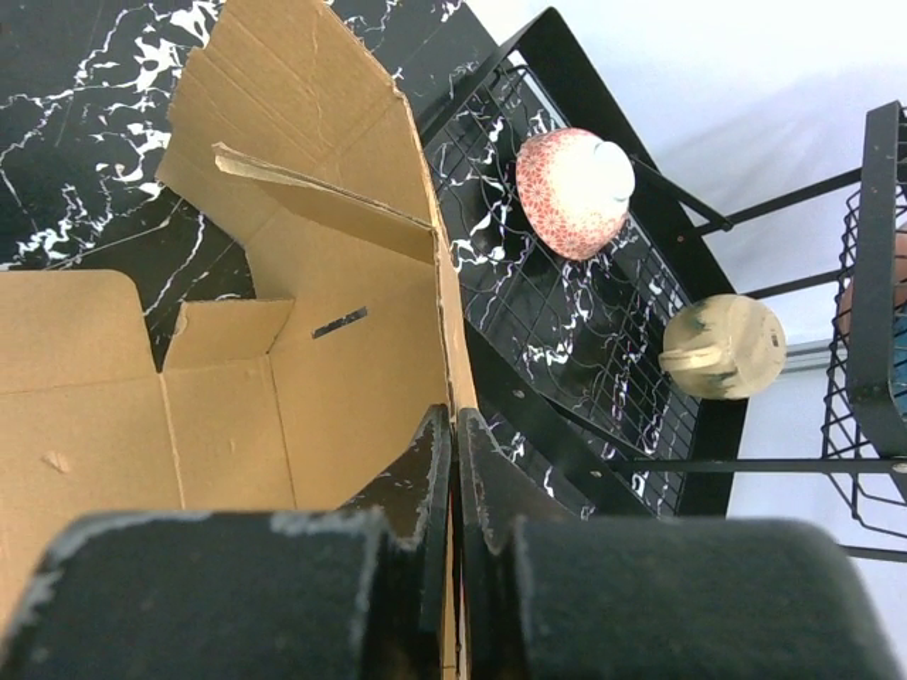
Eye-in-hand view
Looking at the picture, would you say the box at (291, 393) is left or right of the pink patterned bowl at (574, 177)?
Left.
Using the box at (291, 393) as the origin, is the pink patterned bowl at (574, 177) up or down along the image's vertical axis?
Up.
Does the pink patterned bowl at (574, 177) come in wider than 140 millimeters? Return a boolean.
False
